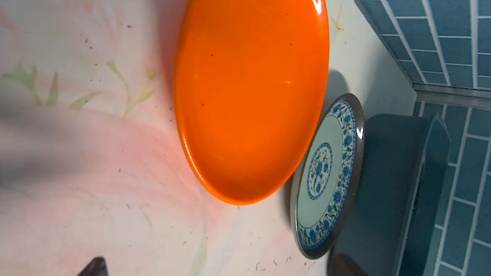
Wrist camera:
Sliding the blue-patterned plate seen at [326, 176] over to the orange plate seen at [253, 41] would move it in the image in this vertical direction: up.
Pushing the orange plate seen at [253, 41] to the blue-patterned plate seen at [326, 176] moves it, in depth from the camera, farther
Compared with the blue-patterned plate seen at [326, 176], the jaws are further to the left in the image.
